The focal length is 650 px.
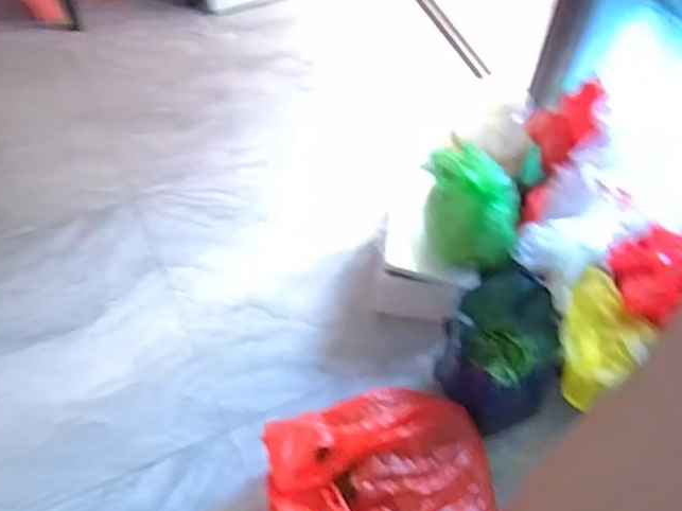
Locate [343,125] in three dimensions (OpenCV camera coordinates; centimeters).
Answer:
(1.6, -37.3, 200.1)

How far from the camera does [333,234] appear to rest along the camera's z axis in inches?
69.13

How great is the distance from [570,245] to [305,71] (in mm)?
1138

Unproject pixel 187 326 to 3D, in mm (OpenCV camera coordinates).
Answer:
(-380, 186, 1667)

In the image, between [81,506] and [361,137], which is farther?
[361,137]

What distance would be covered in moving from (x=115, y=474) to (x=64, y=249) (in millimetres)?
646

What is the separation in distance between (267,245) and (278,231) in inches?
1.90

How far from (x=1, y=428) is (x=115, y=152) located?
34.24 inches

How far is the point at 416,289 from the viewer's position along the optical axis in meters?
1.48

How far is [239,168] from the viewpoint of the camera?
193.0cm

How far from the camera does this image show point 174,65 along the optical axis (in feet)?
7.25

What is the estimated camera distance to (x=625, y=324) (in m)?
1.33

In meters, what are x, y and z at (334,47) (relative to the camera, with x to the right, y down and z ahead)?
(-0.009, -0.678, 2.284)

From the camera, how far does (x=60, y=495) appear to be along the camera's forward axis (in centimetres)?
143.3

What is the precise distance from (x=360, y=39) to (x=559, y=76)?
732 millimetres

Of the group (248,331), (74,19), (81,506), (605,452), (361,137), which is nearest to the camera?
(605,452)

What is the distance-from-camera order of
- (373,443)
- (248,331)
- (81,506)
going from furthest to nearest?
(248,331) > (81,506) > (373,443)

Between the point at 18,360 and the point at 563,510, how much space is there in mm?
1294

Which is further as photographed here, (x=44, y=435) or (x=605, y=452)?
(x=44, y=435)

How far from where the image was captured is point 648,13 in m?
2.48

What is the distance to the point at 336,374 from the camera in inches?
61.22

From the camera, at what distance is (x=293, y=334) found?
157.9cm

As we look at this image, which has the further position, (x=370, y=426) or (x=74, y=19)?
(x=74, y=19)
